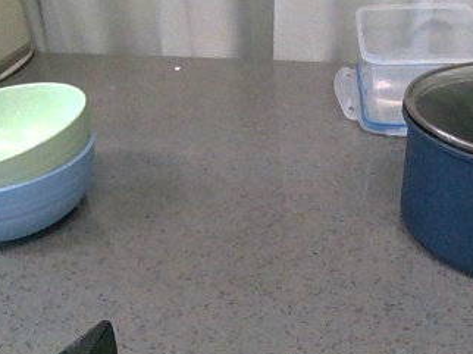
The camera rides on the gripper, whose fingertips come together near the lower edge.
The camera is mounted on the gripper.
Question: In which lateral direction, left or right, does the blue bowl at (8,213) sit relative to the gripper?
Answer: left

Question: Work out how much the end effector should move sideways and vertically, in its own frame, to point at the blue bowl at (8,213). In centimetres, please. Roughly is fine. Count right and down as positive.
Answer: (-18, 11)

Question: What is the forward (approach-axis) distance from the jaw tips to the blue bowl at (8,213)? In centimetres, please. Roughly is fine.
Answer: 22

